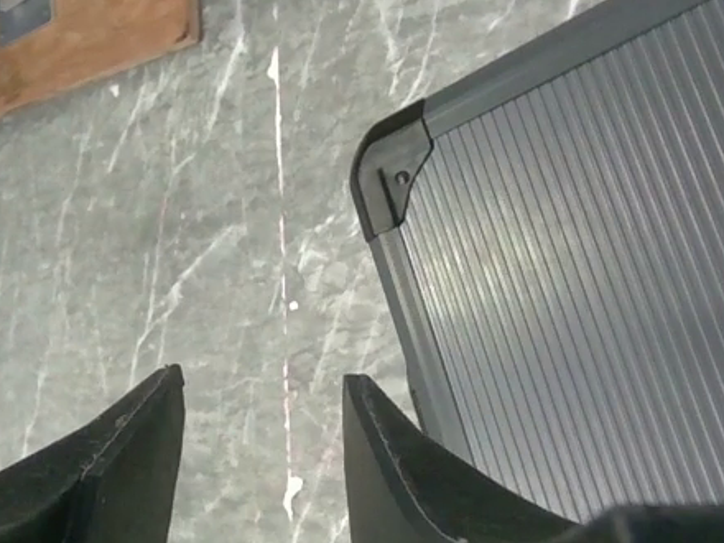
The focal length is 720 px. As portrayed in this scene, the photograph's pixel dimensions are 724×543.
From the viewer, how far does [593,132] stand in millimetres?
279

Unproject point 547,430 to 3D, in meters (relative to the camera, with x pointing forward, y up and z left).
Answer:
(0.292, -0.064, -0.073)

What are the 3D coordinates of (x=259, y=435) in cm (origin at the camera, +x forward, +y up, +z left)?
(51.3, -12.0, 7.6)

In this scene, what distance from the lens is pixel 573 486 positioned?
287 millimetres

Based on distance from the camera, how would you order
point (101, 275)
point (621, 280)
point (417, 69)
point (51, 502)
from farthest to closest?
1. point (101, 275)
2. point (417, 69)
3. point (621, 280)
4. point (51, 502)

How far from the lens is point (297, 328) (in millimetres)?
489

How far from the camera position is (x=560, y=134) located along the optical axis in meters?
0.28

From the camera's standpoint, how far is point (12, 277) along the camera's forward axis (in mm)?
696

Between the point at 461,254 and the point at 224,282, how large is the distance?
0.853 feet

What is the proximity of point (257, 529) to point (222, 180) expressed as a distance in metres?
0.26

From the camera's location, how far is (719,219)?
0.845 ft

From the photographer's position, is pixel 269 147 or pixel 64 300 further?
pixel 64 300

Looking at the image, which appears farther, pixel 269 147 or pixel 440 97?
pixel 269 147

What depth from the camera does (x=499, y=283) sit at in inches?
11.87

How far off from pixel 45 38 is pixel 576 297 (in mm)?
549

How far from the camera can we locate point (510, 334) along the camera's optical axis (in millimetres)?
299

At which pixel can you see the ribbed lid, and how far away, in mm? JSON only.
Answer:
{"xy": [696, 264], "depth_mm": 262}

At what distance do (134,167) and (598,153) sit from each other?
0.41 metres
